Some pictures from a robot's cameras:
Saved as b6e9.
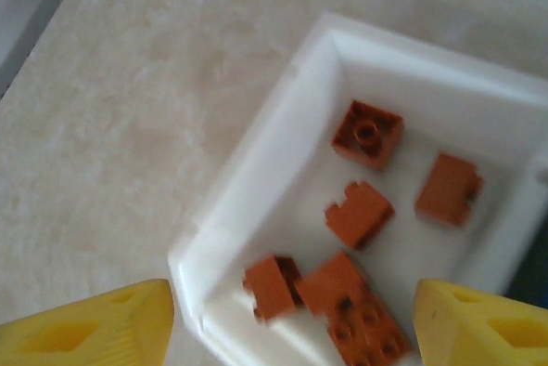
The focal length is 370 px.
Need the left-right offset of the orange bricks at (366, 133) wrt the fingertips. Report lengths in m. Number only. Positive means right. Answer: +0.044
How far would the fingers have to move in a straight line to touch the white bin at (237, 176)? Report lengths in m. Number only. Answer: 0.085
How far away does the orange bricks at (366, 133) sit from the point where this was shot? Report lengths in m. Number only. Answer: 0.215
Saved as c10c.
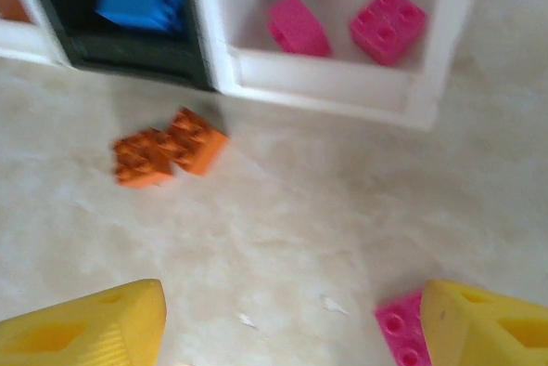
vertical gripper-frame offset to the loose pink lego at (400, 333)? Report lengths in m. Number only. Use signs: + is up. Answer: -0.073
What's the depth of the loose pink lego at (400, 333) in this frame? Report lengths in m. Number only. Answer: 0.167
